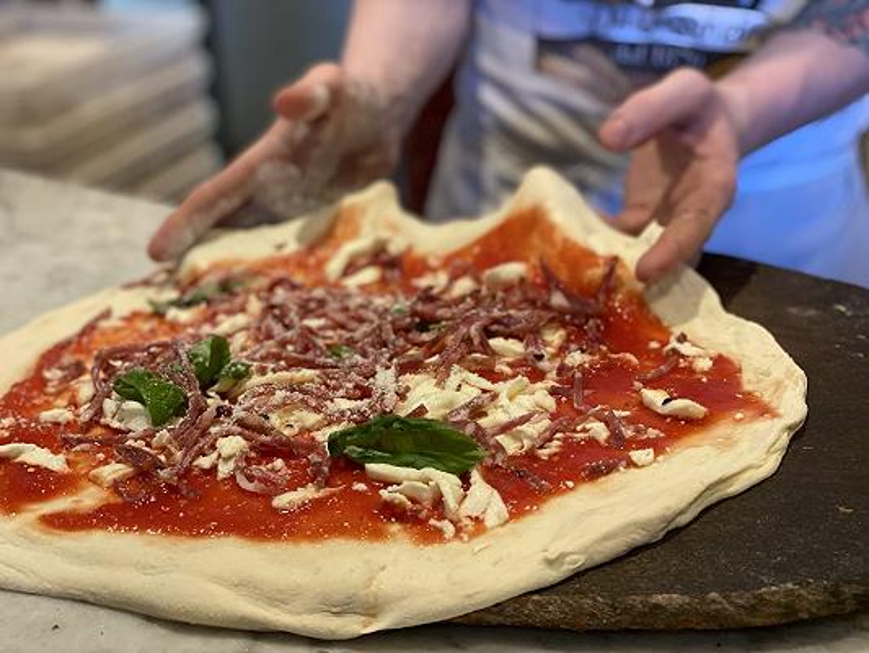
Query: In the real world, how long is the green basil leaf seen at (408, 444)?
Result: 6.5 centimeters
